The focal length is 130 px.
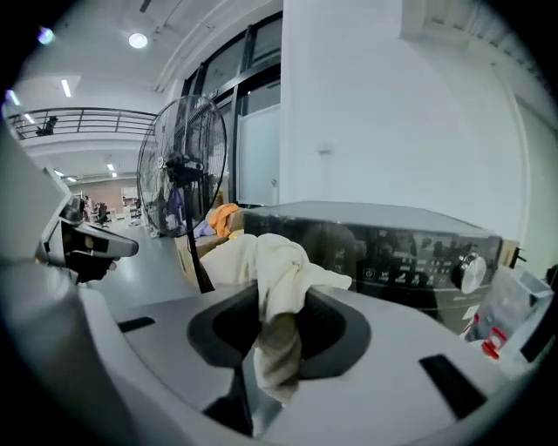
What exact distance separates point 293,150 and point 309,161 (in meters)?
0.17

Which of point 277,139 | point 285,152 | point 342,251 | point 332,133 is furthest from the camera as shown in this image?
point 277,139

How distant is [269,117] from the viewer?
1400 millimetres

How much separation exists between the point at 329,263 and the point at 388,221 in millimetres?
129

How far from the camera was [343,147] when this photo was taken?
80.6cm

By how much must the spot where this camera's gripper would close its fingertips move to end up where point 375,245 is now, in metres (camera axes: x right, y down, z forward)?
(0.150, -0.012, 0.067)

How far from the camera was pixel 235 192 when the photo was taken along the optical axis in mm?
1852

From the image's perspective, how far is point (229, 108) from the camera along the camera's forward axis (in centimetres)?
170.3

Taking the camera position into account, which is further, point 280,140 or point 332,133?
point 280,140

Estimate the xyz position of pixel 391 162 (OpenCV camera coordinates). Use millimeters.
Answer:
(716, -361, 665)

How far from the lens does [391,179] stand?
68.8 cm

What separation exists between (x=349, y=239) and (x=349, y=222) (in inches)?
1.04

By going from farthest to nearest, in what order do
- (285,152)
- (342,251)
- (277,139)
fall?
(277,139)
(285,152)
(342,251)

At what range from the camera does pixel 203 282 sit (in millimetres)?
808

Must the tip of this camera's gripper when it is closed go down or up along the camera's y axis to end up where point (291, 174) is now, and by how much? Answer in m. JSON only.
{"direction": "up", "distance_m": 0.406}

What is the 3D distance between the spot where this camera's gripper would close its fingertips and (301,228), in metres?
0.14

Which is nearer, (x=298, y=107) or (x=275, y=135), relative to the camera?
(x=298, y=107)

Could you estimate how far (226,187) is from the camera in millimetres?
1918

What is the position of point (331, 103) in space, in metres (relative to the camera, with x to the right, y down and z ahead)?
(0.380, -0.861, 0.763)

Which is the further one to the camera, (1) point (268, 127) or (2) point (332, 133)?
(1) point (268, 127)

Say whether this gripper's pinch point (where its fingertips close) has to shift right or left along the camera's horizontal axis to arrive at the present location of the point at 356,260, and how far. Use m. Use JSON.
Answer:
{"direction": "right", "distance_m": 0.128}

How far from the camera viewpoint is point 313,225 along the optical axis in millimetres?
225

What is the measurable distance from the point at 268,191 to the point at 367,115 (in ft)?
4.12

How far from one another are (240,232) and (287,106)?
45.33 inches

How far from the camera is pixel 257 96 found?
58.99 inches

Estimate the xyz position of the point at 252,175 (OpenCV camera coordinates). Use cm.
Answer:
(-37.7, -57.2, 169.1)

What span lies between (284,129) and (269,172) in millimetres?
624
